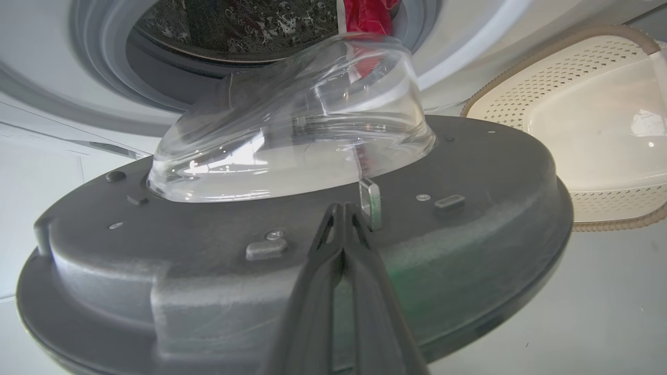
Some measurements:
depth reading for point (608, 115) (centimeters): 35
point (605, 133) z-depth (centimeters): 36
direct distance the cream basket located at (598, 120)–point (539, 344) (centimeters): 42
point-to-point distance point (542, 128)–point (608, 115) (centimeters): 8
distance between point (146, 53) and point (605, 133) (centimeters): 60
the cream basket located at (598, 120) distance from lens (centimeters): 36
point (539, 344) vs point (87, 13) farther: point (539, 344)
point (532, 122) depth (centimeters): 40
